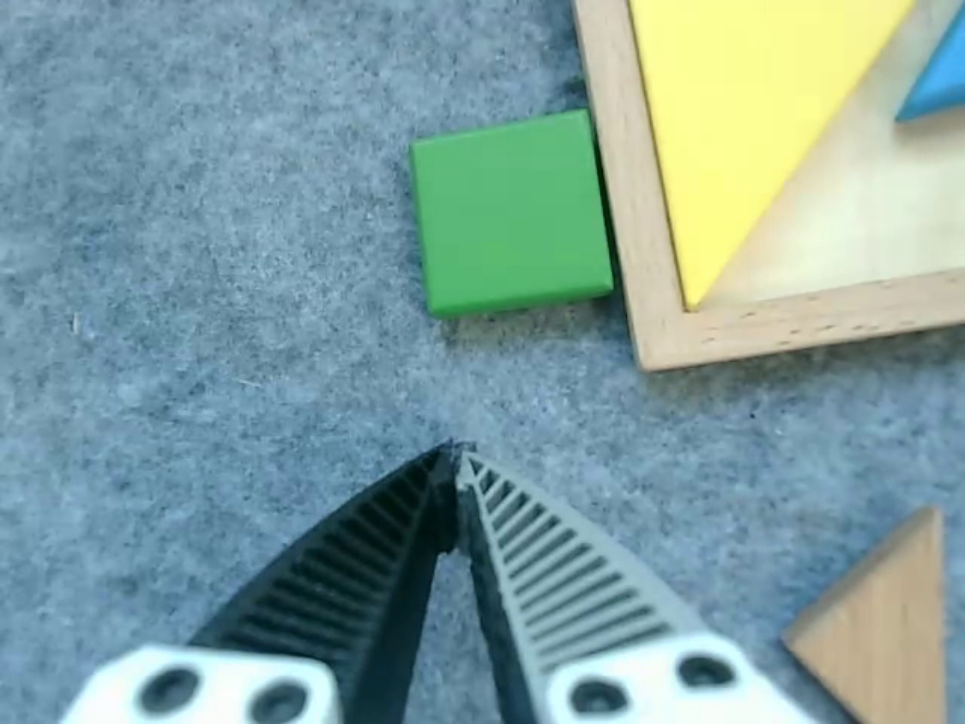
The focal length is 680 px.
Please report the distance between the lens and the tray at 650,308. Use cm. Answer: 12.0
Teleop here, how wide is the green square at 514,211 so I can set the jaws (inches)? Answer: 1.3
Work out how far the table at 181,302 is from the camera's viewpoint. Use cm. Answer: 14.0
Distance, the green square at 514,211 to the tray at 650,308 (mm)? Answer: 30
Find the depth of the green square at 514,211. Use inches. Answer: 4.9
